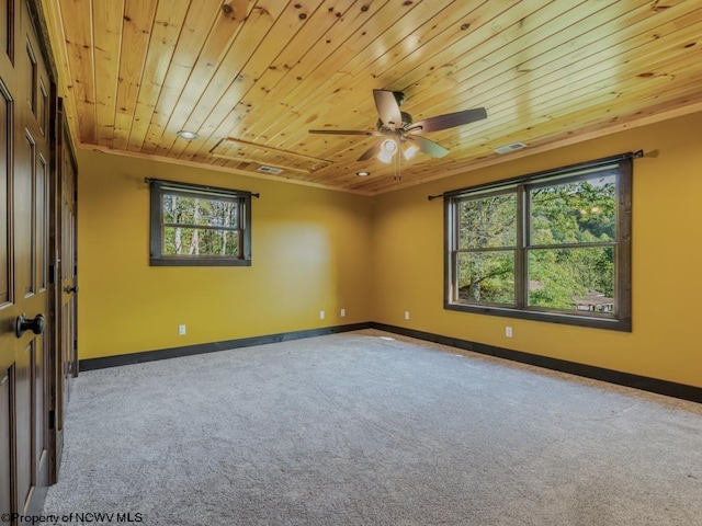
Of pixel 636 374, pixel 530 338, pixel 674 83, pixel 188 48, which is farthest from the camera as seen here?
pixel 530 338

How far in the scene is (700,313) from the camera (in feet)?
9.85

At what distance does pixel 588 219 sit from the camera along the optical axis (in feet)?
12.3

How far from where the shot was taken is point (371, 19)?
1.97 metres

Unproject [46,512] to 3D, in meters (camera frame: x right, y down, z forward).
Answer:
(-1.38, 1.13, 1.65)

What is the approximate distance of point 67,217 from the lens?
2.88 meters

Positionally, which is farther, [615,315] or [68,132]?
[615,315]

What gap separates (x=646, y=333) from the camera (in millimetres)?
3293

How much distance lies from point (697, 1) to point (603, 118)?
1566mm

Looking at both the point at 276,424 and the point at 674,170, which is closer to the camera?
the point at 276,424

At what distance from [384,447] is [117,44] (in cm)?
293

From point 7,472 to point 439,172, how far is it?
497 centimetres

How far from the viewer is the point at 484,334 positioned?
15.0 feet

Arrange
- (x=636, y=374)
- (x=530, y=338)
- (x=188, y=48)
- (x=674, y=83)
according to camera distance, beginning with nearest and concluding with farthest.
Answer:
(x=188, y=48)
(x=674, y=83)
(x=636, y=374)
(x=530, y=338)

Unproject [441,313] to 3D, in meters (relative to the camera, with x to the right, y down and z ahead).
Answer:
(1.27, 0.72, 5.09)

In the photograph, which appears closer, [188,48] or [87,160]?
[188,48]

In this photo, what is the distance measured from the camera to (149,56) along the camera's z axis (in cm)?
229

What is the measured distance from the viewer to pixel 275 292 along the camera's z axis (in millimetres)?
5234

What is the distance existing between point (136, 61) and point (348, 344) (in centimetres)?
389

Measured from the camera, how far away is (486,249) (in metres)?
4.67

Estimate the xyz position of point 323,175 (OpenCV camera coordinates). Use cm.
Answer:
(-41, -127, 527)

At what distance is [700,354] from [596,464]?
70.8 inches

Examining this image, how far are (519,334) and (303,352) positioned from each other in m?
2.62
